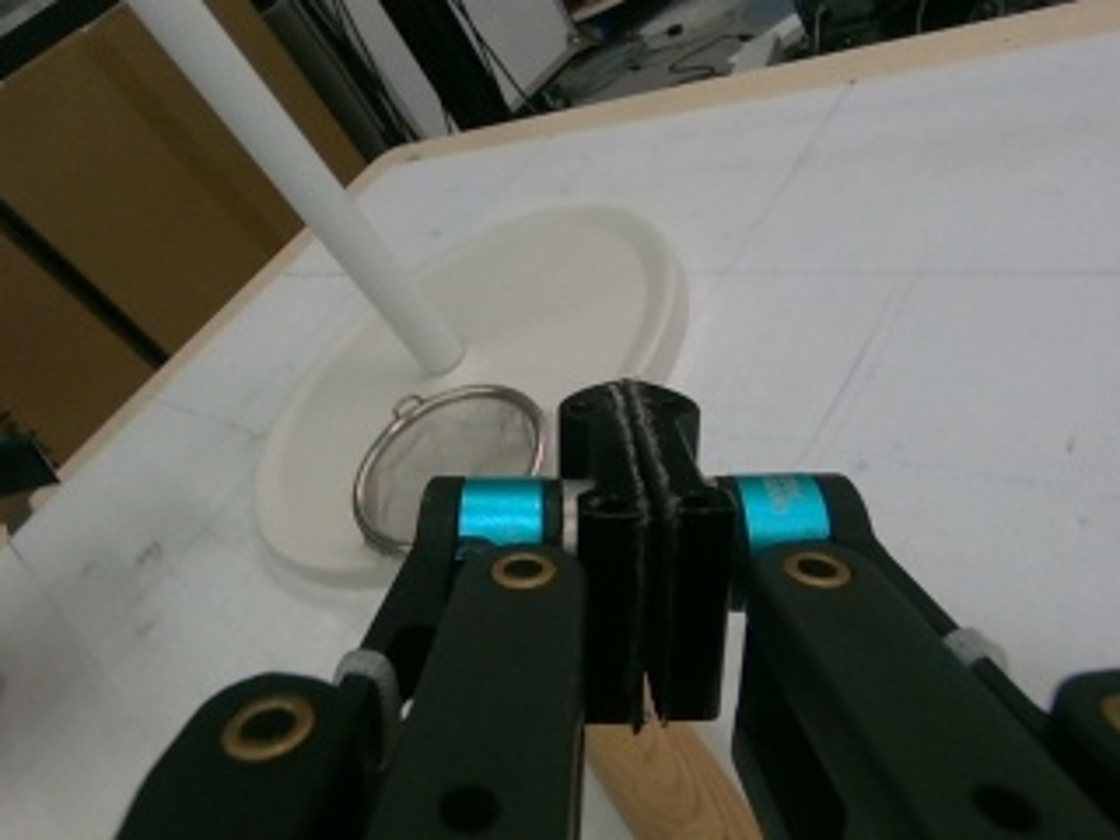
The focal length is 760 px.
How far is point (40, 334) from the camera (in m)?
1.740
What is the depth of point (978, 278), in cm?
22.3
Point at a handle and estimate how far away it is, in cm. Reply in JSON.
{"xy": [659, 789], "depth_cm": 14.8}
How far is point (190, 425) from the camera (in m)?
0.461
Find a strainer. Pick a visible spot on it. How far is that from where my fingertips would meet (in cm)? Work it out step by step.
Where the fingertips would meet: at (602, 463), depth ≈ 11.2 cm
Strainer: at (439, 449), depth ≈ 27.2 cm
Ahead = object depth - fingertip depth = 27.2 - 11.2 = 16.0 cm
Right of the fingertips ≈ -4.6 cm
Down from the fingertips ≈ 0.4 cm
Distance = √(ahead² + right² + down²) = √(16.0² + (-4.6)² + 0.4²) = 16.7 cm
